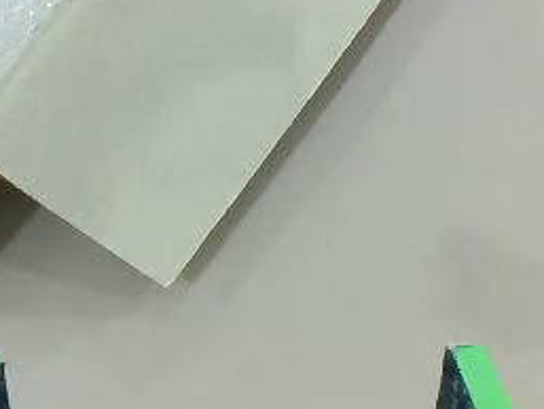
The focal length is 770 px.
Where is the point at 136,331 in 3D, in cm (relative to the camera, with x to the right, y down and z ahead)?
(-7.2, 6.8, 40.0)

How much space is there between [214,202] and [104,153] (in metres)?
0.057

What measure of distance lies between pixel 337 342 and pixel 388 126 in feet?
0.389

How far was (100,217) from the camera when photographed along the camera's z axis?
1.119ft

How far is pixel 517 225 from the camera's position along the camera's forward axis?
0.397m

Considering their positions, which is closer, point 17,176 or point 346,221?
point 17,176

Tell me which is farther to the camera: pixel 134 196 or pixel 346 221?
pixel 346 221

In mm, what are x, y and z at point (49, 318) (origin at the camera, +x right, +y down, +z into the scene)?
(-121, 63, 404)

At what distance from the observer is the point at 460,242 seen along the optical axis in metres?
0.398

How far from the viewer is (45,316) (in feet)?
1.327

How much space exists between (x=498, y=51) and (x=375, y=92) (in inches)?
2.95

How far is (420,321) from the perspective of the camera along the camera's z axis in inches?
15.45

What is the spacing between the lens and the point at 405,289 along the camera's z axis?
39.6cm

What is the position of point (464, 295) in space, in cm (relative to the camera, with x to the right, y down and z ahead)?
(10.1, 4.8, 39.3)

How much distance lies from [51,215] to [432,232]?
208mm

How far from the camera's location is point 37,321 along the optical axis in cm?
40.4

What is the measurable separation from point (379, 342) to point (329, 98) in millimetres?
134

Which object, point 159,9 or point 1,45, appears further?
point 1,45

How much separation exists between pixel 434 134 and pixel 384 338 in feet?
0.369

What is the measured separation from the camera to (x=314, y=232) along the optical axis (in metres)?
0.403

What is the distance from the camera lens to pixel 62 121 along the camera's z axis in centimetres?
32.8
